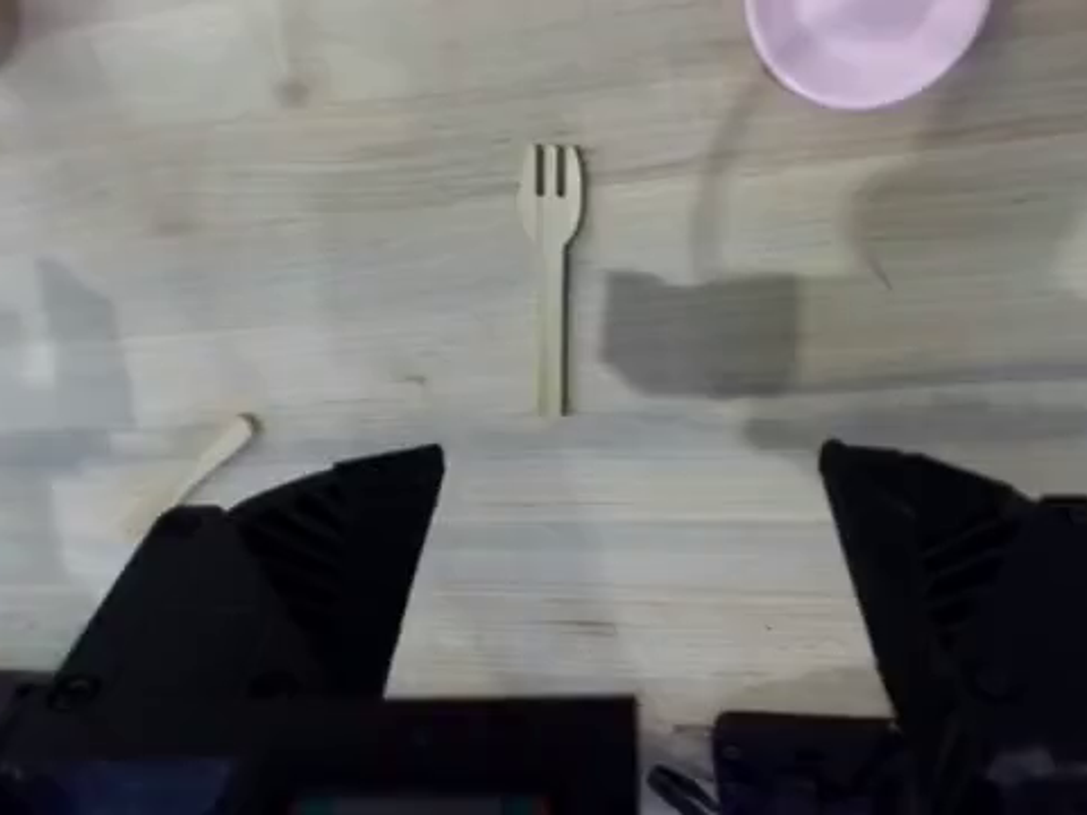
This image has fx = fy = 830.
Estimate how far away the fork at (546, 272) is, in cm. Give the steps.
Real span ≈ 10.9 cm
Opposite edges: (537, 405), (555, 144)
Span in pixels = √((555 - 537)² + (405 - 144)²) = 262 px
Depth = focal length × real span / span in pixels = 830 × 10.9 / 262 = 34.5 cm
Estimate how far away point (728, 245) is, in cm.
31.7
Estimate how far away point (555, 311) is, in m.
0.34
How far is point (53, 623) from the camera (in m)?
0.48
